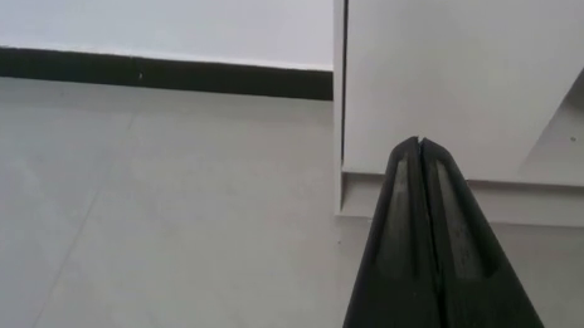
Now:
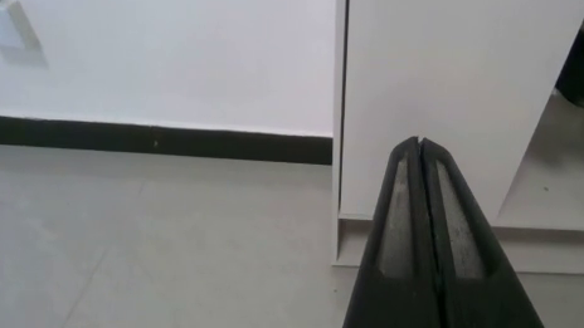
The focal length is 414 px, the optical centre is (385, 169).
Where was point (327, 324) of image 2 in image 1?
[331, 278]
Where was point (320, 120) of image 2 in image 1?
[322, 53]
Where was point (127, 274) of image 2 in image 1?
[120, 222]
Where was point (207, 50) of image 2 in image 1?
out of view
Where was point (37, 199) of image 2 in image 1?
[17, 138]
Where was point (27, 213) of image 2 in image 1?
[7, 153]
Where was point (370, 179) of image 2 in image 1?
[377, 132]
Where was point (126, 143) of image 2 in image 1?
[108, 76]
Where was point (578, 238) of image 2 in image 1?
out of view
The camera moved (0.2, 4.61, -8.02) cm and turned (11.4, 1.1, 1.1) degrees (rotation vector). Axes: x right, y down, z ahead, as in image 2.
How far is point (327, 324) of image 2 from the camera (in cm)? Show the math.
In image 1: (331, 278)
Lens distortion: small
With the camera's turn undone = (331, 278) rotated by (-11.4, -1.1, -1.1) degrees = (321, 374)
Disparity in y = 374 - 324 = 50 px
Pixels from centre = 374 - 169 = 205 px
Depth = (focal length · move down - pixels from centre · move ahead) / disparity = (414 · 4.61 - 205 · (-8.02)) / 50 = (1908.54 - (-1644.1)) / 50 = 3552.64 / 50 = 71.1 cm
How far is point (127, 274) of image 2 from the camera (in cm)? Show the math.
In image 1: (120, 222)
Lens distortion: small
With the camera's turn undone = (120, 222) rotated by (-11.4, -1.1, -1.1) degrees = (97, 316)
Disparity in y = 316 - 274 = 42 px
Pixels from centre = 316 - 169 = 147 px
Depth = (focal length · move down - pixels from centre · move ahead) / disparity = (414 · 4.61 - 147 · (-8.02)) / 42 = (1908.54 - (-1178.94)) / 42 = 3087.48 / 42 = 73.5 cm
